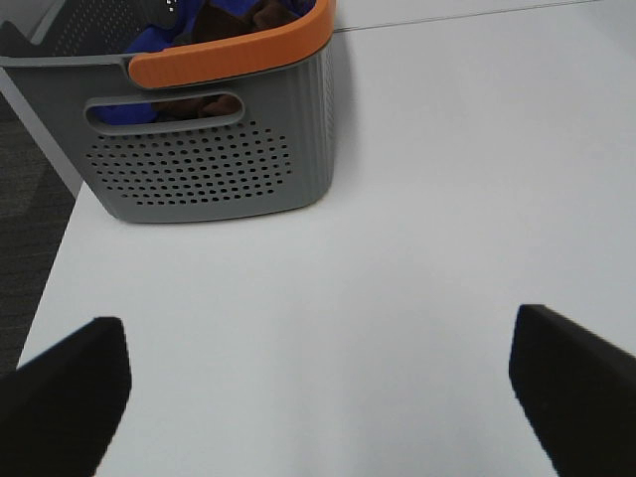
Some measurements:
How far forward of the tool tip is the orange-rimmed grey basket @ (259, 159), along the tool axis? About 31.1 centimetres.
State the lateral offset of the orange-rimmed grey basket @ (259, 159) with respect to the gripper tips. For the orange-rimmed grey basket @ (259, 159): 4.4 centimetres to the left.
